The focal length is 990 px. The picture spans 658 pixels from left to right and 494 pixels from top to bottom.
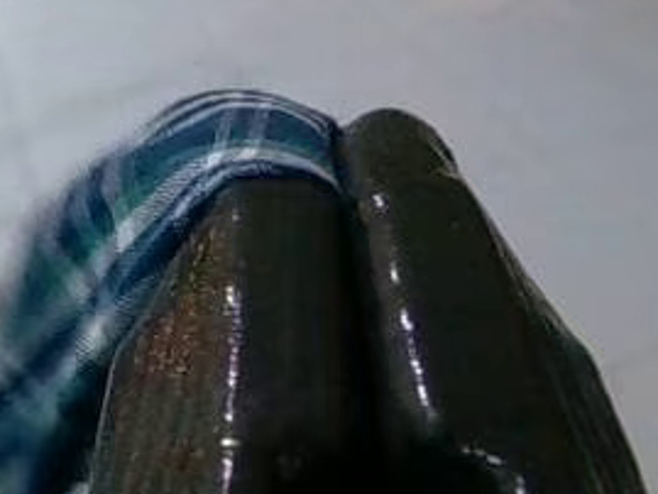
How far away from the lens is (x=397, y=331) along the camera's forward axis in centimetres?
6.6

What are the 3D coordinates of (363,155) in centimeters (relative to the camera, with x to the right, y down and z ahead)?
(0.3, -0.8, 8.4)

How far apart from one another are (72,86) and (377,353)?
35.6 centimetres

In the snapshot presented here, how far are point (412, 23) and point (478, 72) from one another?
0.065m

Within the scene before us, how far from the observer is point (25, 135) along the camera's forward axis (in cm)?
36.0

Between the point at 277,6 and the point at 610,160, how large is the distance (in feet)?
0.639

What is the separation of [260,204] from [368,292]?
11 millimetres

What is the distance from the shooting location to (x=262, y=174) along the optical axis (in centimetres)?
7.9

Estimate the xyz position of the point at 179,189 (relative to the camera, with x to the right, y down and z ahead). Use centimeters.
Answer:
(-1.3, -0.5, 8.4)

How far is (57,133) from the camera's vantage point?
36.4 cm

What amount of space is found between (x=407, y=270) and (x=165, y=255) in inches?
0.90

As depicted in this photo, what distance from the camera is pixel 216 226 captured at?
7.4cm

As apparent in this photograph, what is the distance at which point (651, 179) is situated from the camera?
1.285 feet

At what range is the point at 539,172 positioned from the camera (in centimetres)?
38.4

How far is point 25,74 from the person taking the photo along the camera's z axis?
15.88 inches

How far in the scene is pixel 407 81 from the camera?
0.440 meters

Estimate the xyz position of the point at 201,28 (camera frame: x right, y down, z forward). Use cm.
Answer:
(-6.1, -10.5, 46.7)
